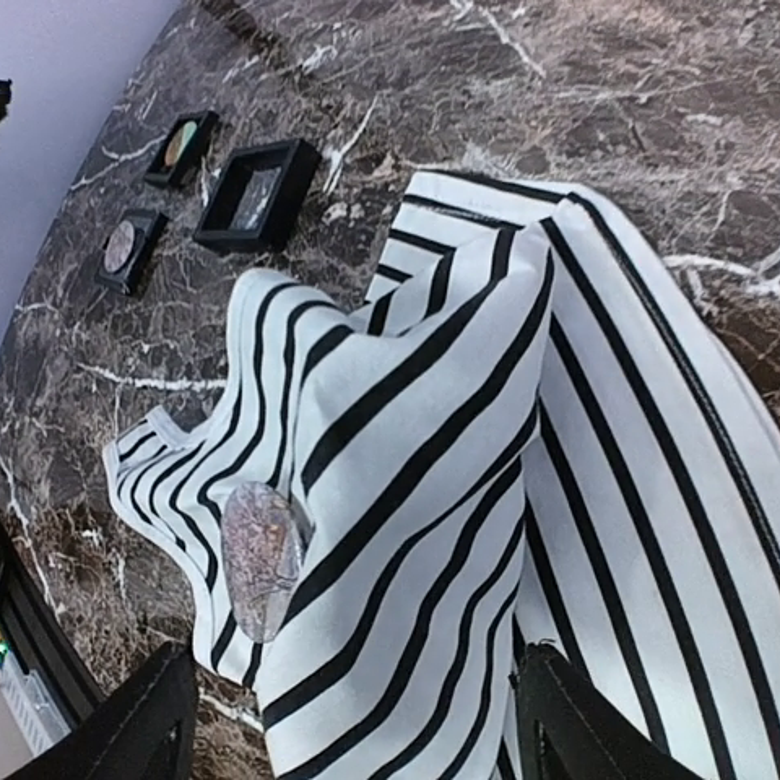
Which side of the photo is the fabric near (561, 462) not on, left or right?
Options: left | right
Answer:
left
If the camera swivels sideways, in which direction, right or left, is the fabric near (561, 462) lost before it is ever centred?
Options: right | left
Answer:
left
